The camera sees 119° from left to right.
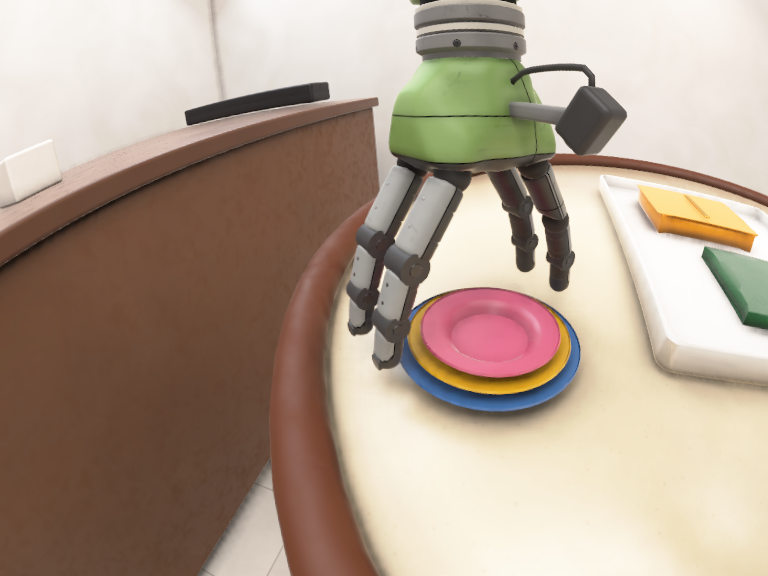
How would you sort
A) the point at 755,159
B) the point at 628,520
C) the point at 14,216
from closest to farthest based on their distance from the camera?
the point at 628,520 → the point at 14,216 → the point at 755,159

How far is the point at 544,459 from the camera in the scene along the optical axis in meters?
0.166

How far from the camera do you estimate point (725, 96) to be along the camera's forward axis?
1133 millimetres

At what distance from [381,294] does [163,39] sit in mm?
2286

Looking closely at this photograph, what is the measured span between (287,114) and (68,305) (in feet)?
2.271

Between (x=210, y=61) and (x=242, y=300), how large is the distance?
2.002m

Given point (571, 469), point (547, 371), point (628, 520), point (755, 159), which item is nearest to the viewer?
point (628, 520)

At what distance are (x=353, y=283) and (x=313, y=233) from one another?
90.0 centimetres

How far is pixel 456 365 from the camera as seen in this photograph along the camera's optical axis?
0.201 m

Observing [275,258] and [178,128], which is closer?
[275,258]

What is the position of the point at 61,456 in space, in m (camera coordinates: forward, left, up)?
(0.363, 0.487, -0.254)

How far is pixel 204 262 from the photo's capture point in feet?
2.200

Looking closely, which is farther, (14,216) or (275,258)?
(275,258)

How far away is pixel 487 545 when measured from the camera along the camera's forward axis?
13.1cm

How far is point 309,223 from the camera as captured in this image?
105.3 cm

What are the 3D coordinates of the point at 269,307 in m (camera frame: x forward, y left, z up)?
(0.905, 0.291, -0.050)

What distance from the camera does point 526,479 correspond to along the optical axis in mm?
157

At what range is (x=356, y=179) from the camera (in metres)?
1.339

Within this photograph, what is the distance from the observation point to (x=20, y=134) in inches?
35.46

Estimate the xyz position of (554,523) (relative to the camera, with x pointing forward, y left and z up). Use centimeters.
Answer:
(13.4, -7.9, -10.9)

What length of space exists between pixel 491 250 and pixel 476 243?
2.2 centimetres

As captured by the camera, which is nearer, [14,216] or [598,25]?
[14,216]

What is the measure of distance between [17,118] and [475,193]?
1.784m
